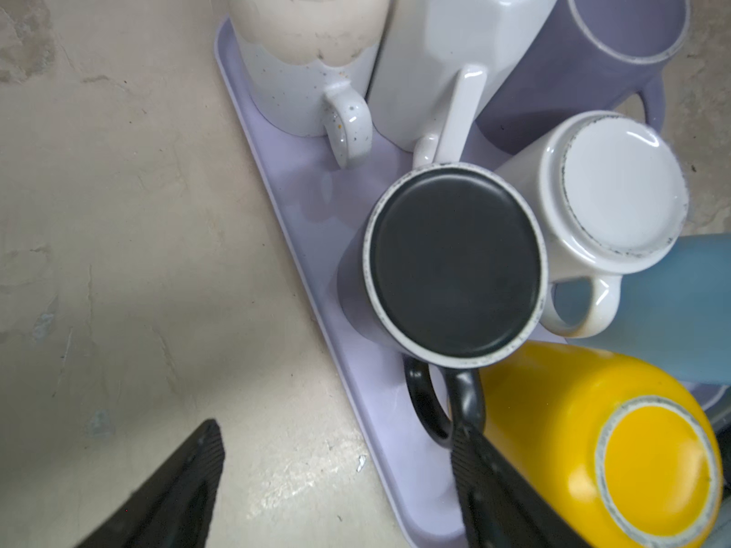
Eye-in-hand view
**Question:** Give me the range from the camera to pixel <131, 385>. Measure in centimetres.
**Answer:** 19 cm.

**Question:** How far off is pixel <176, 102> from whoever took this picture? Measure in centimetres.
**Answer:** 21 cm.

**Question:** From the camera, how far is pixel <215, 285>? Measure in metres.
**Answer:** 0.20 m.

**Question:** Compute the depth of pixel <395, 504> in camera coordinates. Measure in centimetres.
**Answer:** 20 cm.

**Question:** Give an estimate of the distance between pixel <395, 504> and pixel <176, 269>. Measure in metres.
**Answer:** 0.20 m.

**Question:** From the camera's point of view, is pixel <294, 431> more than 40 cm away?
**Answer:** No.

